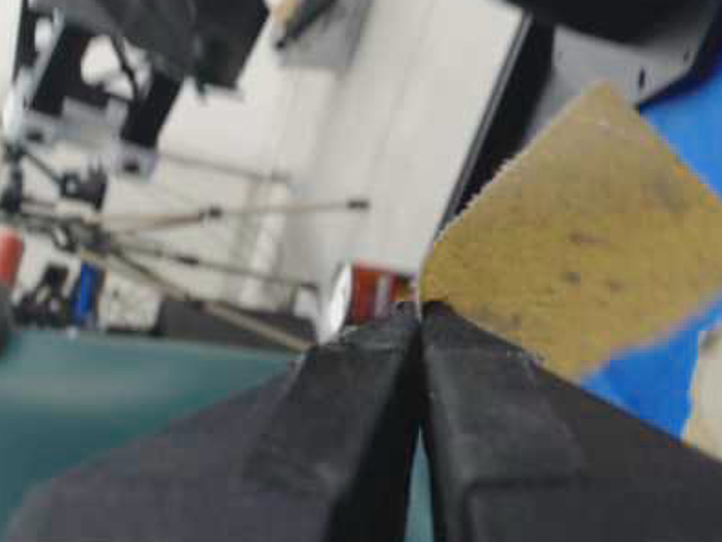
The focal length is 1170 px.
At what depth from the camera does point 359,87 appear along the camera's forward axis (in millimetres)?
3523

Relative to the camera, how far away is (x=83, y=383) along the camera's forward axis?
719 mm

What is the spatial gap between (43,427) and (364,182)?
2.688m

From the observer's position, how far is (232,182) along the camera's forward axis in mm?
4147

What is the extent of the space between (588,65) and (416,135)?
237.2 cm

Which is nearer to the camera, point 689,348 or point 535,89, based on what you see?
point 689,348

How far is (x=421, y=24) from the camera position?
3.040m

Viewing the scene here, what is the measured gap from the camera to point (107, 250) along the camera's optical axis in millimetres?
3059

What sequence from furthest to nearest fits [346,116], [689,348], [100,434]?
[346,116]
[100,434]
[689,348]

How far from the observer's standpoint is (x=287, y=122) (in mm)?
4227

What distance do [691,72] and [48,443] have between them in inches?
15.57

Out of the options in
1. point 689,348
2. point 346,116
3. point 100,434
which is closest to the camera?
point 689,348

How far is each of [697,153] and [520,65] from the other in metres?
0.209

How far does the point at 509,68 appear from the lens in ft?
2.344

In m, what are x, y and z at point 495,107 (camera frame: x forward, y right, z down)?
(0.730, 0.084, -0.102)

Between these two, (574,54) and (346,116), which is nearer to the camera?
(574,54)

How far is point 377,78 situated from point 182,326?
90.2 cm

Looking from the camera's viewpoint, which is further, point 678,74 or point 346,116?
point 346,116

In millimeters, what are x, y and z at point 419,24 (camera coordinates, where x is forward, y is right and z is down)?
(3057, 153, -641)

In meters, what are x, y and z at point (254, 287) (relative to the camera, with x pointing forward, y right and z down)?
(3.839, -0.347, 0.054)

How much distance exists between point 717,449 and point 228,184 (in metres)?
3.901

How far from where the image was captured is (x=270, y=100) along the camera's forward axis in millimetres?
4246

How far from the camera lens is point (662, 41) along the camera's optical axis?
54.0cm
